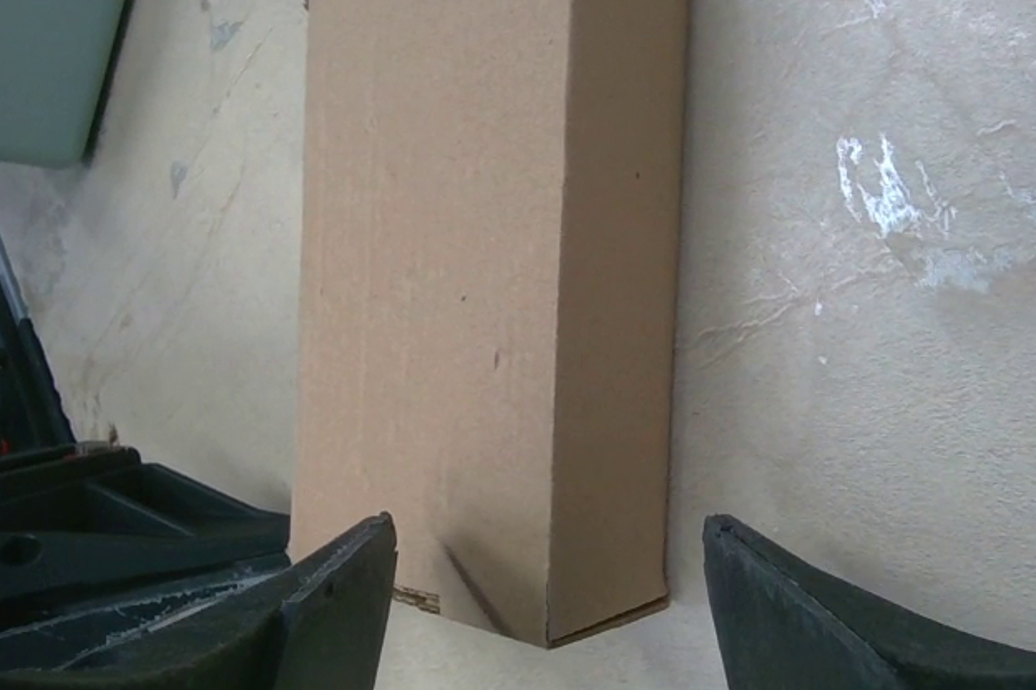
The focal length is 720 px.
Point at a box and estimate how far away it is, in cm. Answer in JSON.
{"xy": [495, 85], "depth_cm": 15.5}
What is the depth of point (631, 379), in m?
0.167
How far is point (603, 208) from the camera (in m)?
0.155
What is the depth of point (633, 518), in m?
0.169
